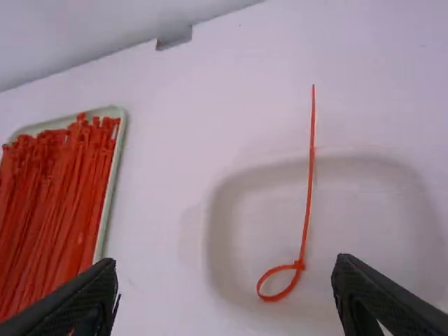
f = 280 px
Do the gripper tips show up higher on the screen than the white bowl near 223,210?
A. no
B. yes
A.
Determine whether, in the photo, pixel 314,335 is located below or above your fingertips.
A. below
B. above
A.
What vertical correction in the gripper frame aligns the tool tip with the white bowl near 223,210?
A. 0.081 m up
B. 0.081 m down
B.
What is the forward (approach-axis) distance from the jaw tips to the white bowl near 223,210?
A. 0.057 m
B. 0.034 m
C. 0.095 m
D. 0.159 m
D.
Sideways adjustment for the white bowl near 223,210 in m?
0.003 m to the left.
